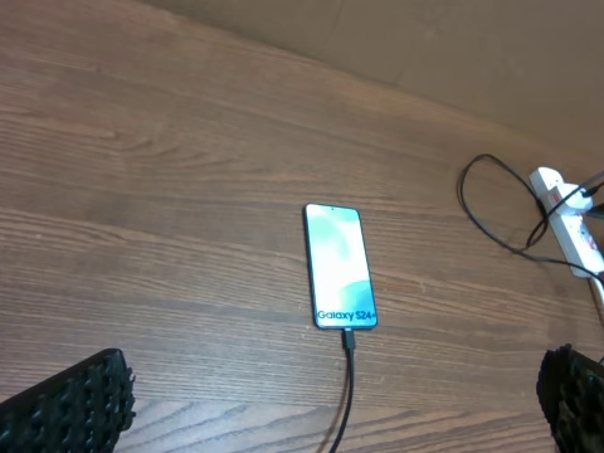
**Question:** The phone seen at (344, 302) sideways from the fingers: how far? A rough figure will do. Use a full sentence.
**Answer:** Relative to the jaws, the side-to-side position of the phone is 2 centimeters to the right.

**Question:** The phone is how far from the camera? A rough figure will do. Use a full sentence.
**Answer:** Along the camera's viewing axis, the phone is 46 centimeters out.

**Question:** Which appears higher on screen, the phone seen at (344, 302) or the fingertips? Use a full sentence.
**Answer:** In the photo, the phone seen at (344, 302) appears higher than the fingertips.

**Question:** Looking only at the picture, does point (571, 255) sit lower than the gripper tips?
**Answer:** No.

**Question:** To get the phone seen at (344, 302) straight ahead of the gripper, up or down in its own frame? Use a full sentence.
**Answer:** In the gripper's own frame, the vertical direction toward the phone seen at (344, 302) is down.

